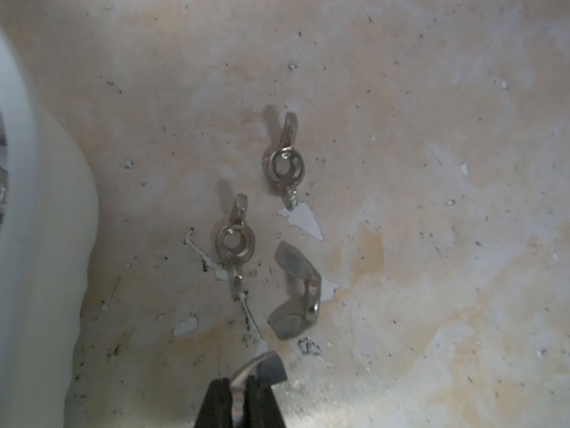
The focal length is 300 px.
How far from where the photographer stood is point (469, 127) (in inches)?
5.86

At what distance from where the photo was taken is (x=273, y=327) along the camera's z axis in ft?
0.399

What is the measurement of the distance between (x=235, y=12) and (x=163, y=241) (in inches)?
3.85

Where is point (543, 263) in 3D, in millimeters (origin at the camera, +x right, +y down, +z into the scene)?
(114, 21, 150)

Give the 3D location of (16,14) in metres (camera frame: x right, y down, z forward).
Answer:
(-0.110, -0.077, 0.112)

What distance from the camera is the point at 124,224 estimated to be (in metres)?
0.114

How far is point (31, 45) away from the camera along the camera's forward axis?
0.112 meters

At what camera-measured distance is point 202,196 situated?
4.77 inches

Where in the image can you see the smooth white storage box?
[13,256]

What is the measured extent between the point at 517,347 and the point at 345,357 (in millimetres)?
78

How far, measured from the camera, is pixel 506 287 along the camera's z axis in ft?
0.478

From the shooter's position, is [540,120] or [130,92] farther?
[540,120]

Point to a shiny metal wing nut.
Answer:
[265,366]

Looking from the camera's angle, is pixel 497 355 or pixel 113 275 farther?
pixel 497 355

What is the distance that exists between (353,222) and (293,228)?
0.087 ft

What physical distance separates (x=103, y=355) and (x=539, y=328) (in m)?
0.186

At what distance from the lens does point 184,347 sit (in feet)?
0.374

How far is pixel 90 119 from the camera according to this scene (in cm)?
11.4
